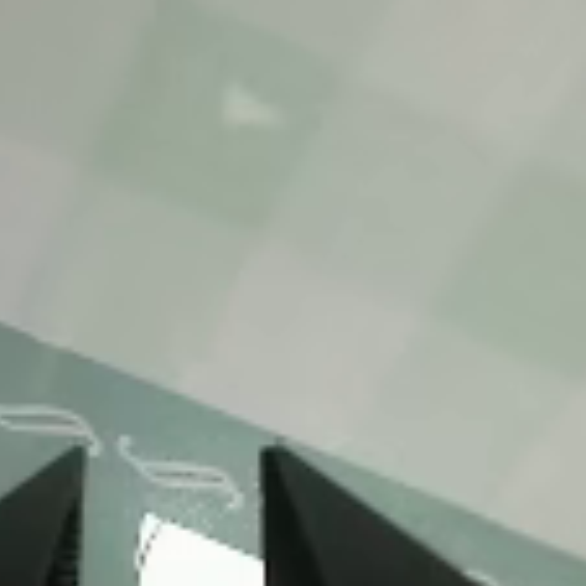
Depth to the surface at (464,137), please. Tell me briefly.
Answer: 9.5 inches or so.
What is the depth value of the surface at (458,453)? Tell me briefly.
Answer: I'd say 11.0 inches.
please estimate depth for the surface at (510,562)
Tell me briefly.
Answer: About 11.6 inches from the camera.
